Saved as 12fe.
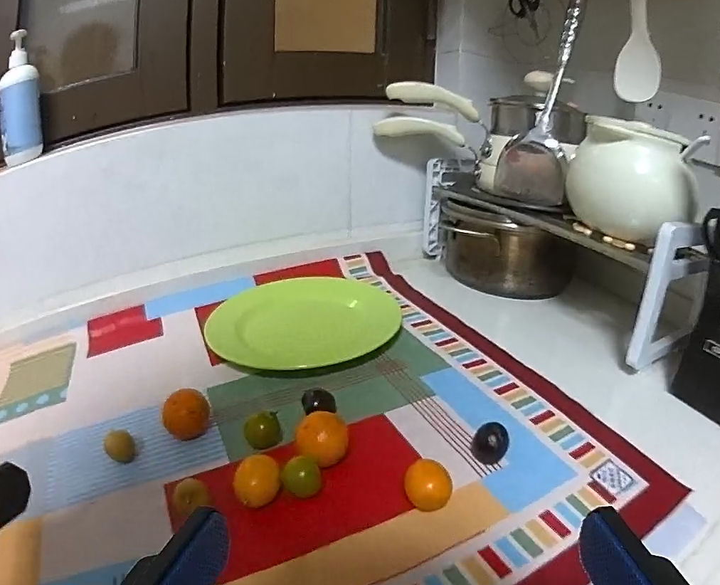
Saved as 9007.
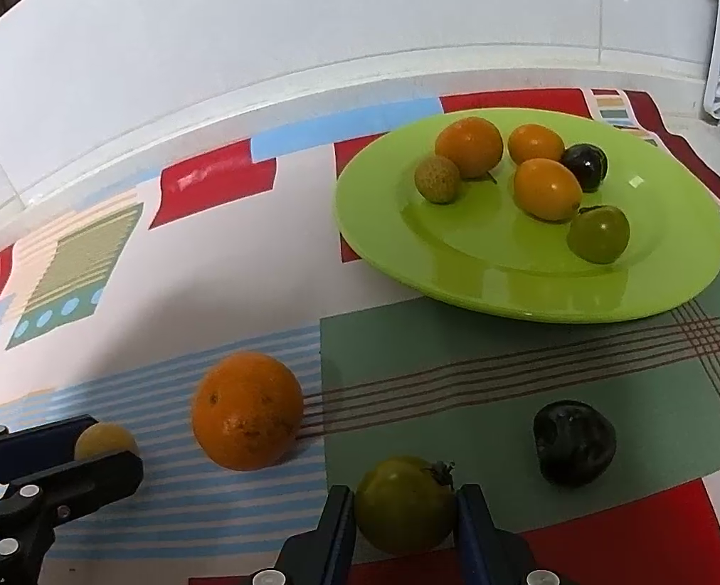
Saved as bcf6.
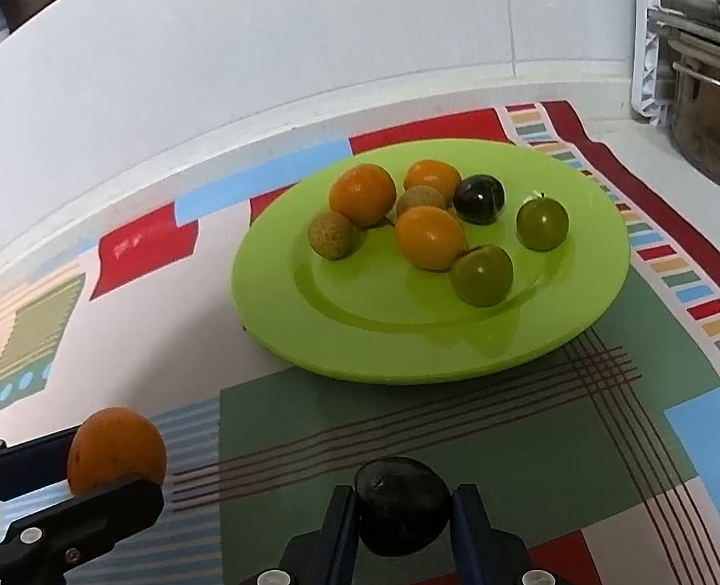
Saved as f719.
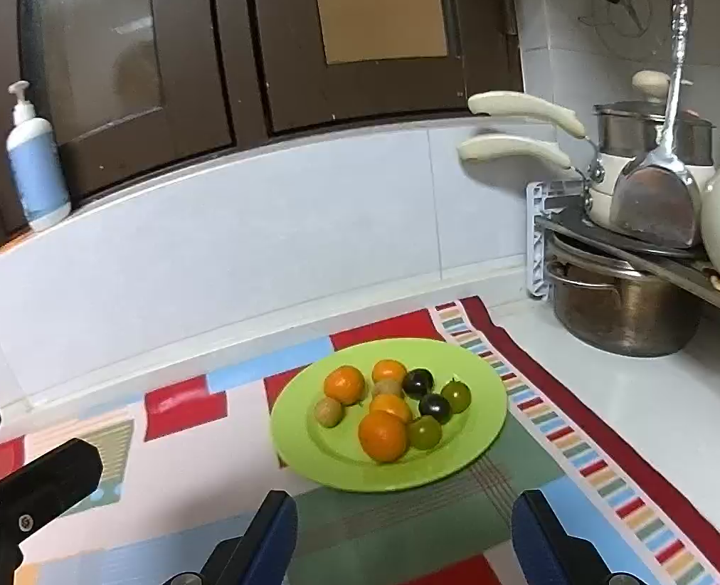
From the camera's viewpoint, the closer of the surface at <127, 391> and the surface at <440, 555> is the surface at <440, 555>.
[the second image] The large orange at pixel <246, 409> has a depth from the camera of 130mm.
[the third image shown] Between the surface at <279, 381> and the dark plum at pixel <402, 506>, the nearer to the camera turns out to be the dark plum at pixel <402, 506>.
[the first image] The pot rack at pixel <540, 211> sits 501mm from the camera.
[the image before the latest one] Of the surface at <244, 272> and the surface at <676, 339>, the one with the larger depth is the surface at <244, 272>.
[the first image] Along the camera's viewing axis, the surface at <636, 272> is 560mm out.
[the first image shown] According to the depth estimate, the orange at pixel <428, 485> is 248mm from the camera.
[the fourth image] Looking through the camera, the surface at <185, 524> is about 307mm away.
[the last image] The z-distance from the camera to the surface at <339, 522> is 290mm.
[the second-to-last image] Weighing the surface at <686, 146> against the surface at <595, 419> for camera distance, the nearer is the surface at <595, 419>.
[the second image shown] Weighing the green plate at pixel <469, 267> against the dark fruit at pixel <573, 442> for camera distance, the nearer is the dark fruit.
